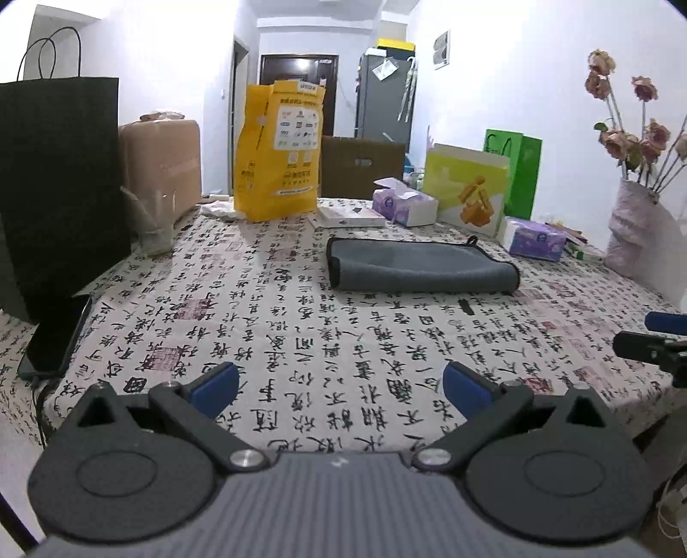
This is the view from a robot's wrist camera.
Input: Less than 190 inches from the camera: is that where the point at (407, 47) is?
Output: Yes
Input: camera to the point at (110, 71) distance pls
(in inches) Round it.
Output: 78 inches
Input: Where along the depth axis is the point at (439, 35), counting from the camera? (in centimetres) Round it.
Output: 201 centimetres
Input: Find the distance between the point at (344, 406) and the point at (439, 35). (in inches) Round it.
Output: 116 inches
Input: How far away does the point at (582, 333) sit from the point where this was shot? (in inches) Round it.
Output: 14 inches
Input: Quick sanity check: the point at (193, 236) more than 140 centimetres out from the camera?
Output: No
